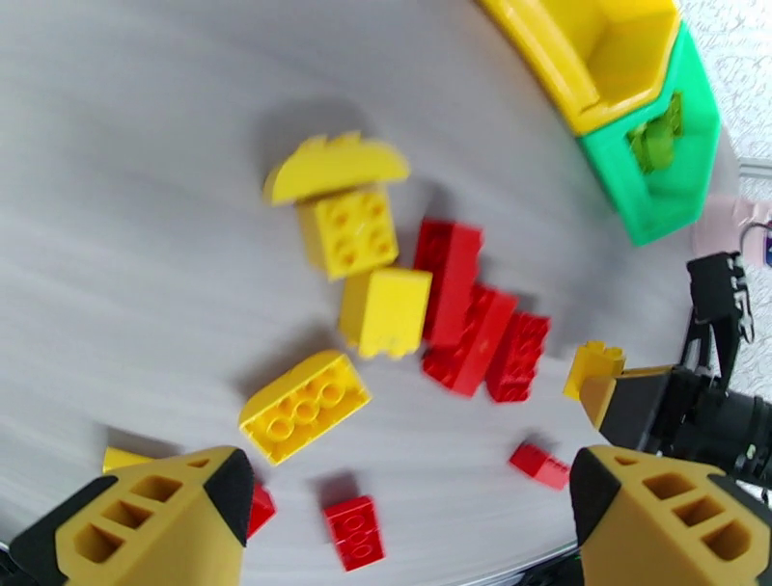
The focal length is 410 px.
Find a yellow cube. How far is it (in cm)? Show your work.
Location: (349, 234)
Opposite edges: (339, 193), (358, 272)
Apparent span = sqrt((358 - 339)^2 + (272 - 193)^2) = 81 px
Actual span: about 3.4 cm
Distance = focal length * actual span / apparent span = 410 * 3.4 / 81 = 17.2 cm
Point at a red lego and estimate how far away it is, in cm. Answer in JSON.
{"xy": [352, 521], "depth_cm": 22.2}
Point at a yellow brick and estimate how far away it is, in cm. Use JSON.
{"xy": [312, 397], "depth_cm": 19.3}
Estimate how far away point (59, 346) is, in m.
0.14
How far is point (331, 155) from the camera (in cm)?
16.4
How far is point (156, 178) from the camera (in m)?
0.16
